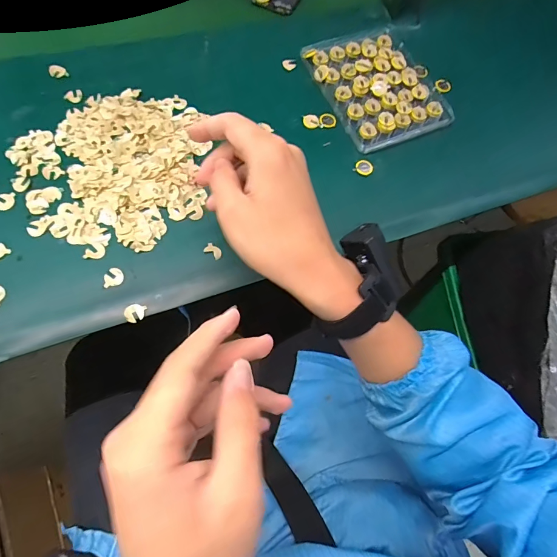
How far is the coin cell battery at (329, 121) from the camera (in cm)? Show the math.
Edges: (319, 120), (336, 120)
Real size ≈ 2.2 cm
Size in pixels = 336 − 319 = 17 px
Focal length ≈ 360 px
Distance from the camera = focal length × real size ÷ size in pixels = 360 × 2.2 ÷ 17 = 46.6 cm
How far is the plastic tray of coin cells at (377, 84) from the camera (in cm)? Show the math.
Edges: (344, 36), (408, 140)
Real size ≈ 15.8 cm
Size in pixels = √((408 − 344)² + (140 − 36)²) = 122 px
Distance from the camera = focal length × real size ÷ size in pixels = 360 × 15.8 ÷ 122 = 46.6 cm
